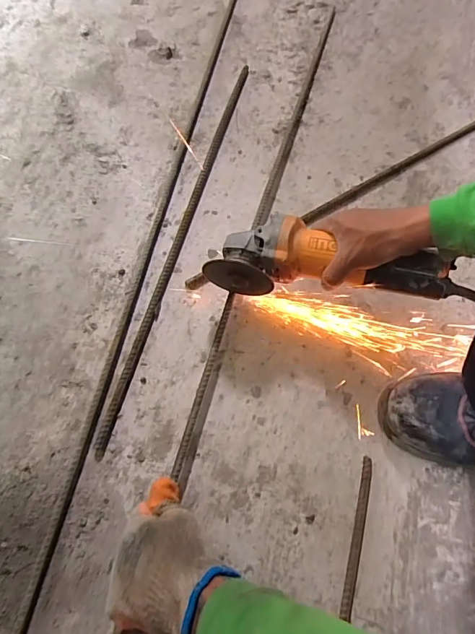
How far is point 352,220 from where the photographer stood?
0.467m

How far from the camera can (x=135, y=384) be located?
1.739 feet

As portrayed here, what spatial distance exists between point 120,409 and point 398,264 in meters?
0.365

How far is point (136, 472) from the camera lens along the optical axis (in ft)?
1.600

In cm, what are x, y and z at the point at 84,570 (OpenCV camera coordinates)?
(-16.0, 26.5, 44.5)

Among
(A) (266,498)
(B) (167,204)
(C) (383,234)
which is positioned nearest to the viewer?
(C) (383,234)

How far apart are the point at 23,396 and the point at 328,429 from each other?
1.215 feet

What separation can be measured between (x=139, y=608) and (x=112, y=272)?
39.4cm

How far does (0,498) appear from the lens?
1.538 feet

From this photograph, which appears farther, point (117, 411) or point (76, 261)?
point (76, 261)

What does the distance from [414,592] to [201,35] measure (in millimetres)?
932

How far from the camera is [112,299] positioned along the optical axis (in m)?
0.575

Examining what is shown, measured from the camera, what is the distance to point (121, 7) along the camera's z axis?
0.829m

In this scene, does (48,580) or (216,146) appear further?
(216,146)

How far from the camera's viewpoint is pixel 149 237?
0.616 meters

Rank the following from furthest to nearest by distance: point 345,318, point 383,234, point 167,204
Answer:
point 167,204 → point 345,318 → point 383,234

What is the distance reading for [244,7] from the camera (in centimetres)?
84.1

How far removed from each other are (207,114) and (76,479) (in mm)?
594

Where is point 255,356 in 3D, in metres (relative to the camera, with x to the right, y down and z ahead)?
(0.023, 0.051, 0.553)

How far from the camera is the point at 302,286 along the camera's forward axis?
549 mm

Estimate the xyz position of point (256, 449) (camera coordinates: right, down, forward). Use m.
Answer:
(0.023, 0.157, 0.504)

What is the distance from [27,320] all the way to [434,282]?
1.642 feet

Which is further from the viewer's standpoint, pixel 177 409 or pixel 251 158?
pixel 251 158
